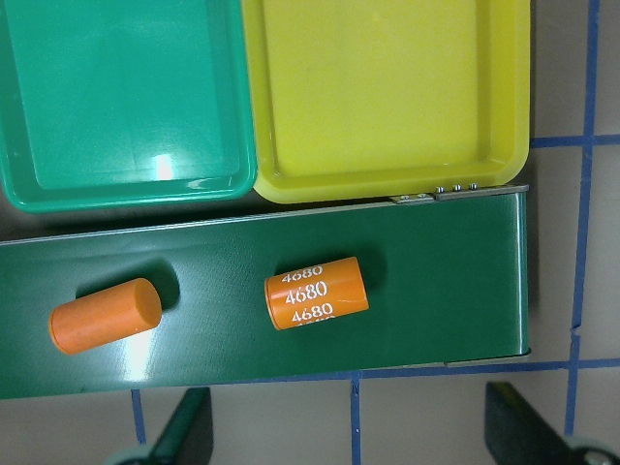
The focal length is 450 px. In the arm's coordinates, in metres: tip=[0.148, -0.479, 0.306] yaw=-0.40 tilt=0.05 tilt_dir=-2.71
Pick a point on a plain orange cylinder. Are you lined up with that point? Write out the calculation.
Plain orange cylinder: pixel (108, 315)
Going straight down, the gripper lands at: (334, 267)
Error right in the picture ≈ -0.192 m
Error up in the picture ≈ -0.036 m
Picture right, in the arm's axes = (cos(yaw), sin(yaw)) = (cos(-0.40), sin(-0.40)) = (0.921, -0.389)
Picture up, in the arm's axes = (-sin(yaw), cos(yaw)) = (0.389, 0.921)
Move = error right × picture right + error up × picture up = -0.192 × (0.921, -0.389) + (-0.036) × (0.389, 0.921) = (-0.191, 0.042) m
Goal = tip + move = (0.148, -0.479) + (-0.191, 0.042) = (-0.043, -0.437) m
Length of the move = √((-0.191)² + 0.042²) = 0.196 m
Lined up (within 0.02 m)? 0.196 ≥ 0.02, so no
